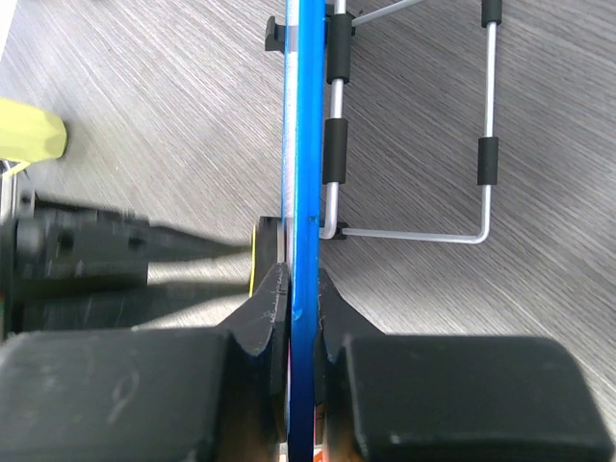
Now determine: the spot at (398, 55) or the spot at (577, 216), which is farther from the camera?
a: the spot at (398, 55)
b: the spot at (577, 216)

a

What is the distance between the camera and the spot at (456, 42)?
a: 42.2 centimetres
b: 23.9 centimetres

b

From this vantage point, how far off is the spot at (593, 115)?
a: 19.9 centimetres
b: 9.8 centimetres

a

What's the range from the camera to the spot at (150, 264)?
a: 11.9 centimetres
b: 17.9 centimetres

b

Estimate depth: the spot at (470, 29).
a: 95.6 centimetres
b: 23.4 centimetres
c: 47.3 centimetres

b

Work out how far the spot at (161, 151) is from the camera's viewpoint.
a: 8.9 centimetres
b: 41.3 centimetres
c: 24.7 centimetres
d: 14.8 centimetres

b

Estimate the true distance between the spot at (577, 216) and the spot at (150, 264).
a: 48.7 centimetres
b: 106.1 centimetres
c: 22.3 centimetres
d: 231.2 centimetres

c

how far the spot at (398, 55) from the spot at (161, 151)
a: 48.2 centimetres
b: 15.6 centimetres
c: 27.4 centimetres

c

